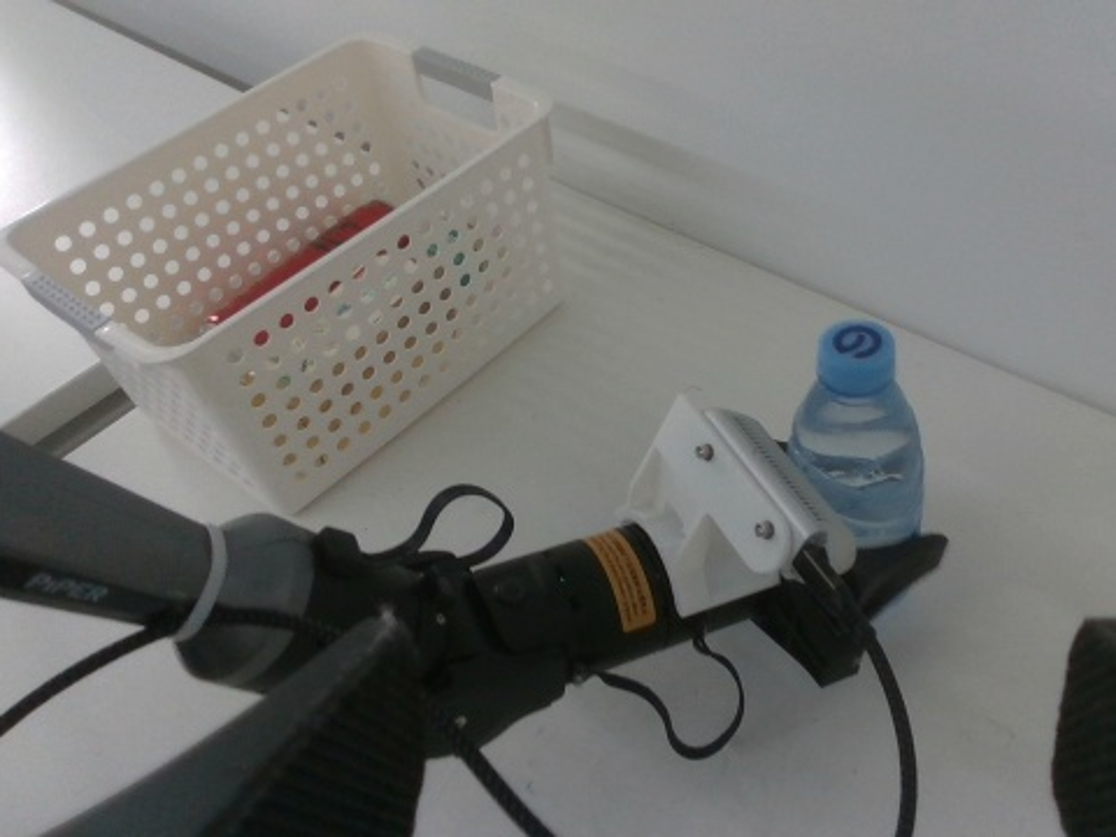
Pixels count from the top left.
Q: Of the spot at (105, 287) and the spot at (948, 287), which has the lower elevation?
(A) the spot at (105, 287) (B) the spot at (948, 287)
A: (B) the spot at (948, 287)
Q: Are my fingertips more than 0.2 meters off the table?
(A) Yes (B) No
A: (A) Yes
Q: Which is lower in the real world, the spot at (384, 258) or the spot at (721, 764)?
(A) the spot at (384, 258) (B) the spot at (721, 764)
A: (B) the spot at (721, 764)
